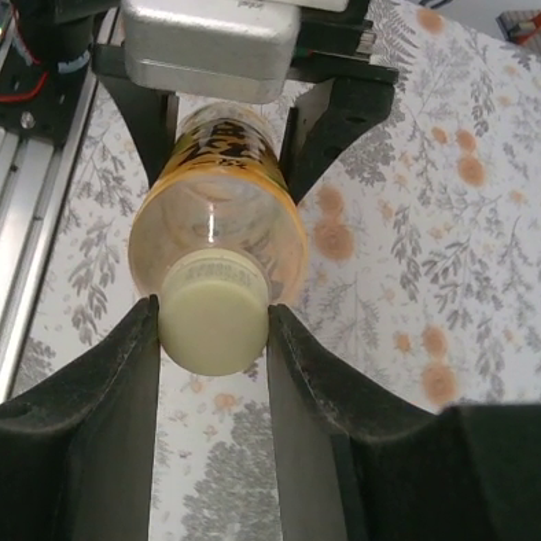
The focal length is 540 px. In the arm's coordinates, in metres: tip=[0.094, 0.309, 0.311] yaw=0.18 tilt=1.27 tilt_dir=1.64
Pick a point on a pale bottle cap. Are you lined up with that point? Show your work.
Pale bottle cap: at (213, 316)
Where the gripper would land if lowered straight down: (216, 314)
Offset right in the picture ≈ -0.003 m
Offset up in the picture ≈ -0.002 m
Picture right, in the arm's axes = (cos(yaw), sin(yaw)) = (cos(0.18), sin(0.18)) = (0.984, 0.179)
Picture up, in the arm's axes = (-sin(yaw), cos(yaw)) = (-0.179, 0.984)
Move = offset right · picture right + offset up · picture up = -0.003 · (0.984, 0.179) + (-0.002) · (-0.179, 0.984) = (-0.003, -0.003) m
Goal = tip + move = (0.094, 0.309) + (-0.003, -0.003) = (0.091, 0.306) m
Length of the move = √((-0.003)² + (-0.003)²) = 0.004 m
Lined up (within 0.02 m)? 0.004 < 0.02, so yes
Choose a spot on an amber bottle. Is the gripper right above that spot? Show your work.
Amber bottle: at (217, 212)
Where the gripper would land if lowered straight down: (216, 314)
Offset right in the picture ≈ 0.002 m
Offset up in the picture ≈ 0.033 m
Picture right, in the arm's axes = (cos(yaw), sin(yaw)) = (cos(0.18), sin(0.18)) = (0.984, 0.179)
Picture up, in the arm's axes = (-sin(yaw), cos(yaw)) = (-0.179, 0.984)
Move = offset right · picture right + offset up · picture up = 0.002 · (0.984, 0.179) + 0.033 · (-0.179, 0.984) = (-0.004, 0.033) m
Goal = tip + move = (0.094, 0.309) + (-0.004, 0.033) = (0.090, 0.342) m
Length of the move = √((-0.004)² + 0.033²) = 0.033 m
Lined up (within 0.02 m)? 0.033 ≥ 0.02, so no
